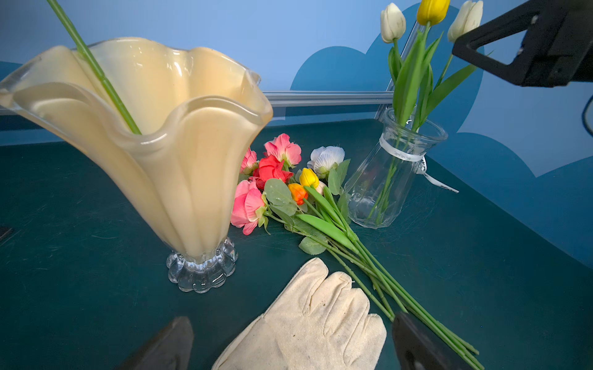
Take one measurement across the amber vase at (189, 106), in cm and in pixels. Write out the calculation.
Actual span ≈ 12.5 cm
Edges: (113, 181), (236, 62)
Apparent span = √((236 − 113)² + (181 − 62)²) = 171 px
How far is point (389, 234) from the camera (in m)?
0.386
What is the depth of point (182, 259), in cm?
24.7
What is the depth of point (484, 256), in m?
0.396
